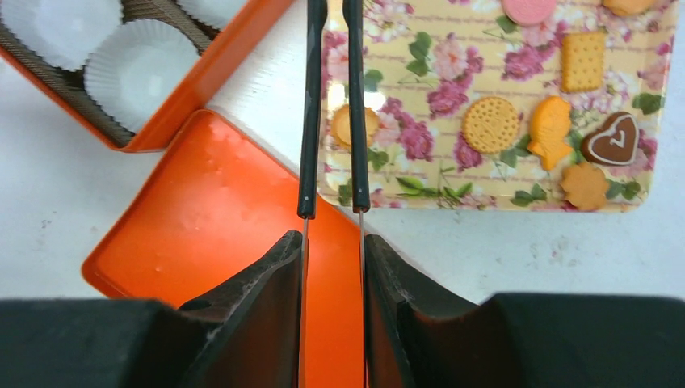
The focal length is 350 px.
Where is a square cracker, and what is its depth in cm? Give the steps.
Location: (583, 44)
Endpoints: (582, 91), (583, 33)
Span in the image = sqrt((583 - 582)**2 + (91 - 33)**2) = 58 px
Real span ~ 4.7 cm
Distance = focal length * real span / span in the image = 350 * 4.7 / 58 = 28.4 cm
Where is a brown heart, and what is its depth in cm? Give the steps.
Location: (610, 145)
Endpoints: (584, 138), (638, 138)
Span in the image = 638 - 584 = 54 px
Real span ~ 4.7 cm
Distance = focal length * real span / span in the image = 350 * 4.7 / 54 = 30.5 cm
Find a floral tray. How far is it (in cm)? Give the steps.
Location: (450, 56)
Endpoints: (521, 27), (521, 209)
Span in the image = 209 - 27 = 182 px
Real span ~ 15.8 cm
Distance = focal length * real span / span in the image = 350 * 15.8 / 182 = 30.4 cm
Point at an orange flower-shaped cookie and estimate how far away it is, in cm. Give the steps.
Location: (583, 183)
Endpoints: (578, 165), (594, 210)
Span in the image = sqrt((594 - 578)**2 + (210 - 165)**2) = 48 px
Real span ~ 4.1 cm
Distance = focal length * real span / span in the image = 350 * 4.1 / 48 = 29.9 cm
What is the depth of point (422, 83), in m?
0.306
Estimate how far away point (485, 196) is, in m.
0.321
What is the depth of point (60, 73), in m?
0.279
